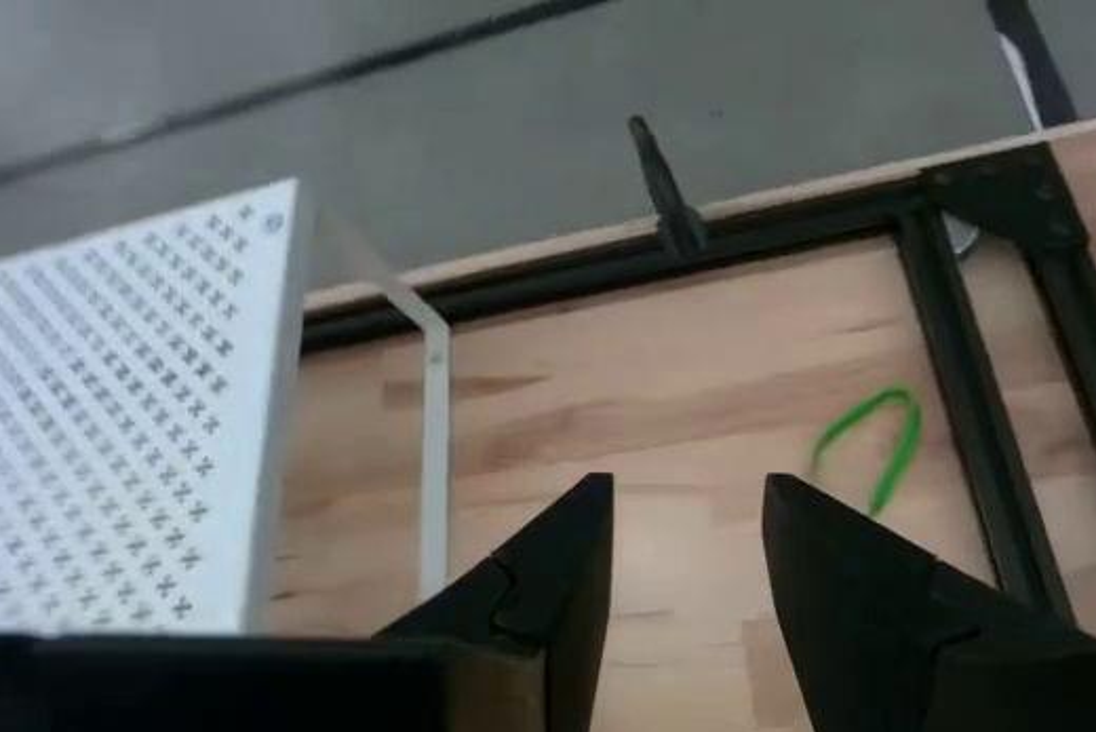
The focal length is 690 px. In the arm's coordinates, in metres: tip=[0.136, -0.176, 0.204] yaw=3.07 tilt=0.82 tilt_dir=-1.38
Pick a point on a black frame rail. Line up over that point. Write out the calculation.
Black frame rail: at (970, 401)
Going straight down, the gripper lands at: (781, 626)
Offset right in the picture: about 0.094 m
Offset up in the picture: about 0.095 m
Picture right, in the arm's axes = (cos(yaw), sin(yaw)) = (cos(3.07), sin(3.07)) = (-0.997, 0.072)
Picture up, in the arm's axes = (-sin(yaw), cos(yaw)) = (-0.072, -0.997)
Move = offset right * picture right + offset up * picture up = 0.094 * (-0.997, 0.072) + 0.095 * (-0.072, -0.997) = (-0.101, -0.088) m
Goal = tip + move = (0.136, -0.176) + (-0.101, -0.088) = (0.035, -0.264) m
Length of the move = sqrt((-0.101)^2 + (-0.088)^2) = 0.134 m
Lined up to begin with (within 0.02 m)? 0.134 >= 0.02, so no
